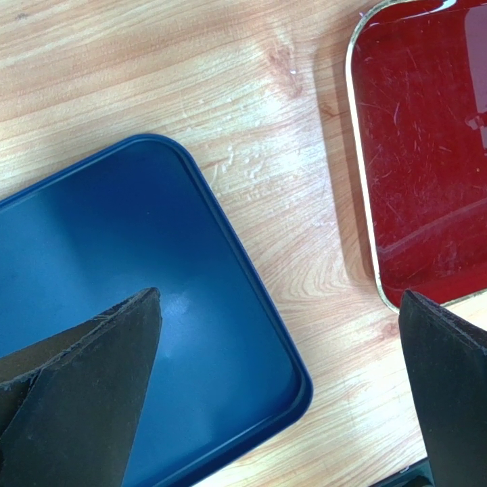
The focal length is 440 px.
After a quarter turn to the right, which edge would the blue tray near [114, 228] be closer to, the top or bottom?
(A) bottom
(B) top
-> (B)
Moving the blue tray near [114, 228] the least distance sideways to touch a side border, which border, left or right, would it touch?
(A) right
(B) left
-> (B)
